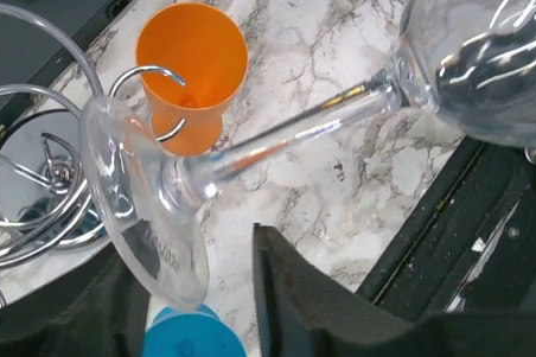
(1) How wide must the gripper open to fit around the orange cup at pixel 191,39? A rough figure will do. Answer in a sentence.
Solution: I'd estimate 0.08 meters.
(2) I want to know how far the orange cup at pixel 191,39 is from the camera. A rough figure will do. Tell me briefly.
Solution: 0.38 meters.
